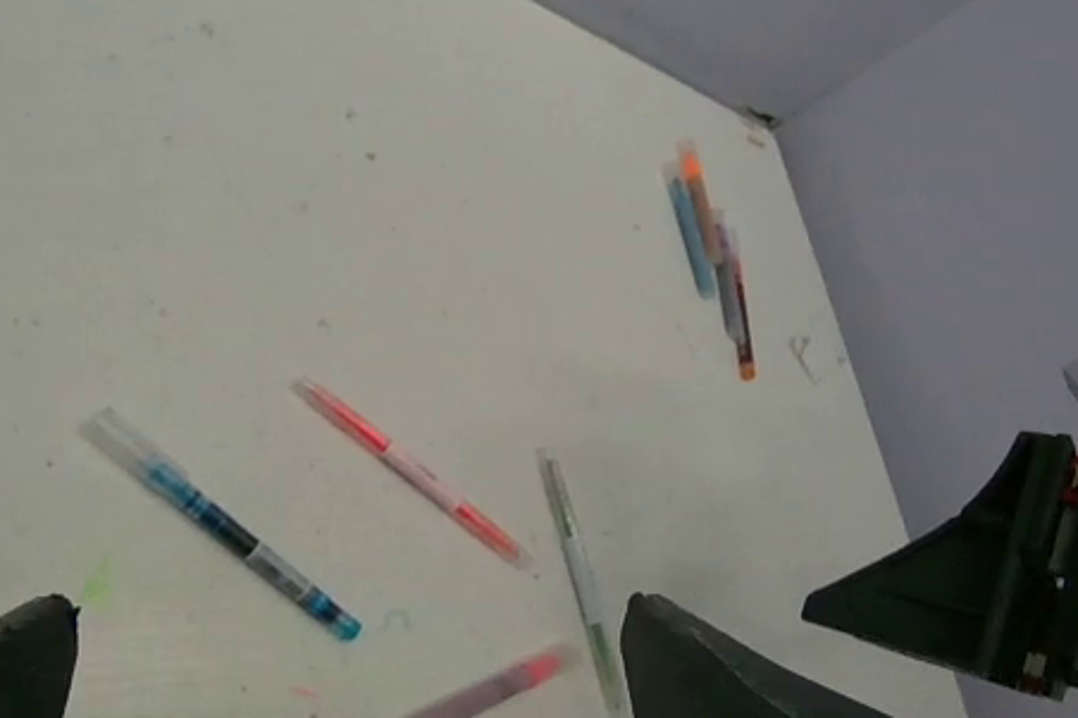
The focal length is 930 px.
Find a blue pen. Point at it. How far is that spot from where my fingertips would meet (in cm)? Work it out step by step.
Where the fingertips would meet: pixel (352, 603), depth ≈ 14.8 cm
Blue pen: pixel (132, 452), depth ≈ 36.9 cm
Forward = object depth − fingertip depth = 36.9 − 14.8 = 22.1 cm
Right of the fingertips ≈ -10.0 cm
Down from the fingertips ≈ -2.3 cm
Total distance = √(forward² + right² + down²) = √(22.1² + (-10.0)² + (-2.3)²) = 24.4 cm
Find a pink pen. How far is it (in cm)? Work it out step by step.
Pixel: (311, 392)
Edges: (298, 380), (524, 559)
Span in the image = √((524 − 298)² + (559 − 380)²) = 288 px
True span ≈ 14.8 cm
Depth = focal length × true span / span in the image = 930 × 14.8 / 288 = 47.8 cm
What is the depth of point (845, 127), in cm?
90.5
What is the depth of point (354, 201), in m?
0.503
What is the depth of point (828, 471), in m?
0.733
